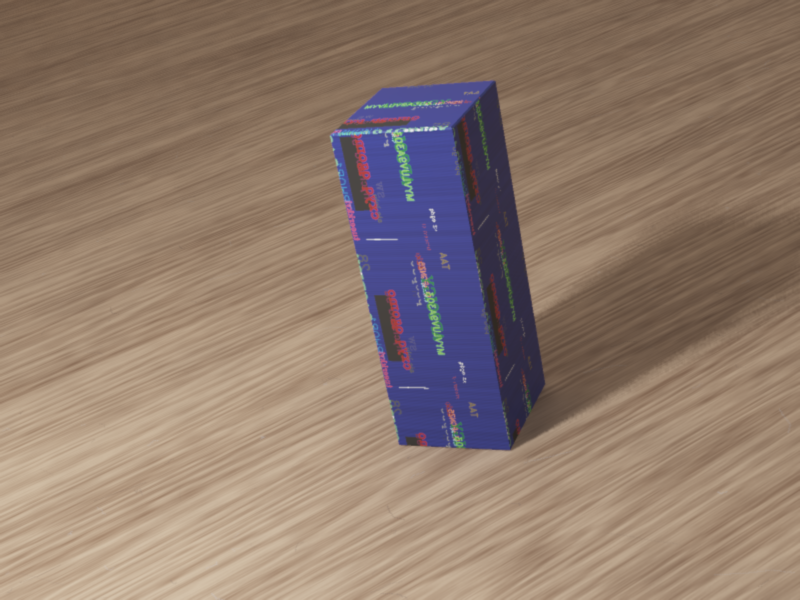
quick q: pixel (786, 220) farther from cam than pixel (407, 357)? Yes
quick q: pixel (601, 127) farther from cam than pixel (473, 216)? Yes
quick q: the box at (442, 262) farther from cam than pixel (504, 98)? No
quick q: pixel (365, 25) farther from cam than pixel (399, 432)? Yes
If I drew a straight line from pixel (473, 216) to pixel (407, 357), how long would it be (inches)? Leave out the unit. 3.8
